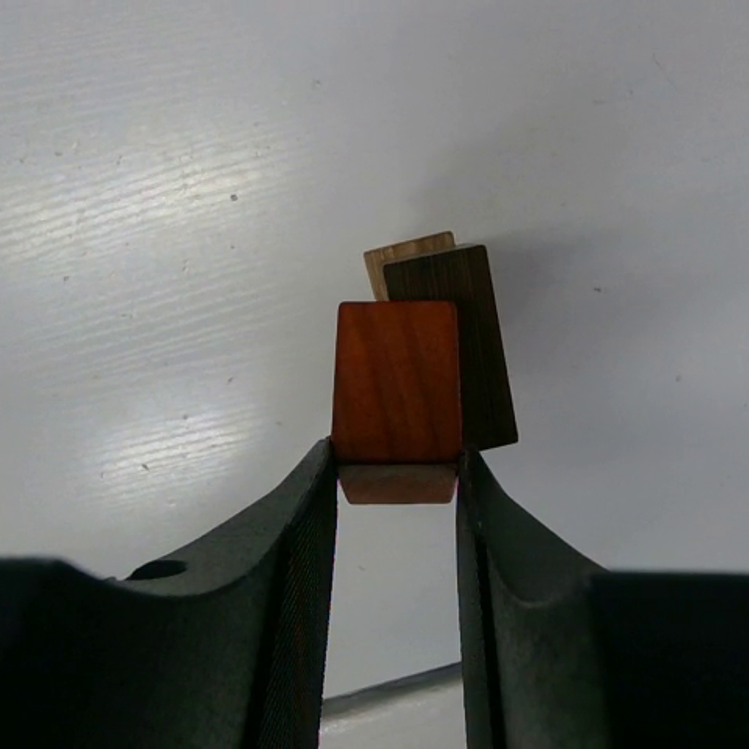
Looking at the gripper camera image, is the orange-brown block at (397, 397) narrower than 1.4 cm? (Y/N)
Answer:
N
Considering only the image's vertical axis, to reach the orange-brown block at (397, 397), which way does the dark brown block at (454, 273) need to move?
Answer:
down
